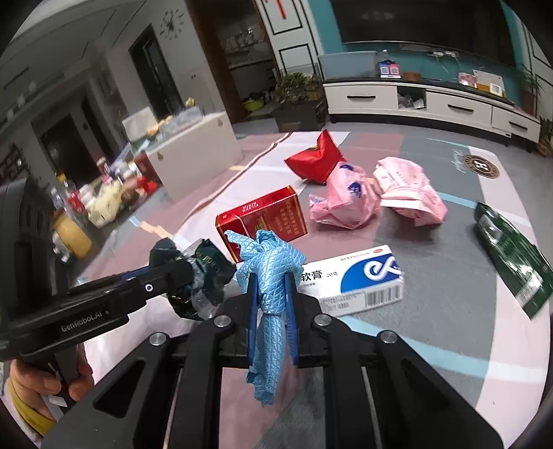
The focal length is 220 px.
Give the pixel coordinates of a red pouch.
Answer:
(317, 160)

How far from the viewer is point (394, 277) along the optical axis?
0.156 meters

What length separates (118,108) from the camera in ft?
9.007

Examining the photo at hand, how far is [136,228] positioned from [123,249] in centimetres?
5.8

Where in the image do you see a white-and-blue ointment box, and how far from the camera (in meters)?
(357, 281), 0.164 meters

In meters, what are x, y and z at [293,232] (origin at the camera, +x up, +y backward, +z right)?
(-0.009, -0.243, 0.019)

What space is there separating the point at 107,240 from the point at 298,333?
499mm

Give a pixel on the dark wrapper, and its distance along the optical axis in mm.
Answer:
(206, 267), 149 mm

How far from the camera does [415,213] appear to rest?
0.186 m

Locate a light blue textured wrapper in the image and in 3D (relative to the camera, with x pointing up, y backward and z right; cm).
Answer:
(269, 253), at (-1.6, -12.1, -0.4)

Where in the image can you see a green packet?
(511, 256)

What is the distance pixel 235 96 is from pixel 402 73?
7.085ft

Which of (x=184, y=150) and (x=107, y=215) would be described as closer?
(x=184, y=150)

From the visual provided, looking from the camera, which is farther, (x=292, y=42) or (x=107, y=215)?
(x=292, y=42)

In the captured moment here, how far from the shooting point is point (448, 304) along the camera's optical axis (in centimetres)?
13.7

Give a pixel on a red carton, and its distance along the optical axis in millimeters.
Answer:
(266,218), 223 millimeters

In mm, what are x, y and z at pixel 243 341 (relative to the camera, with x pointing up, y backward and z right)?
(-43, -70, -12)

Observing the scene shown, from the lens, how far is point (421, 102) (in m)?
1.192

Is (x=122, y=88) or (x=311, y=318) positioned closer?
(x=311, y=318)

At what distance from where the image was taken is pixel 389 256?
17.2cm

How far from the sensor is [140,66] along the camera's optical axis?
2.465 meters

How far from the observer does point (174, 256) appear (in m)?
0.161
